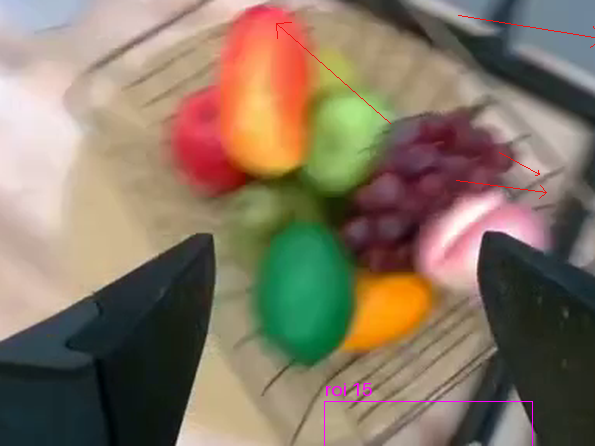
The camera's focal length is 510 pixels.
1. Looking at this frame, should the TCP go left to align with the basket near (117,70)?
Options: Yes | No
Yes
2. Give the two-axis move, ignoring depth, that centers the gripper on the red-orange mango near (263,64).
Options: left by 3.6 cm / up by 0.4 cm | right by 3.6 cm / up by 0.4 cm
left by 3.6 cm / up by 0.4 cm
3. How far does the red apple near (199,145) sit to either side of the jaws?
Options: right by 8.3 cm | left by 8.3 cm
left by 8.3 cm
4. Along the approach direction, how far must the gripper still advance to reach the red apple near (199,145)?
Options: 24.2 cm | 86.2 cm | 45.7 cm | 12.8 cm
24.2 cm
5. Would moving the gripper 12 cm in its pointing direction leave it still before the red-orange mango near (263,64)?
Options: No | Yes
Yes
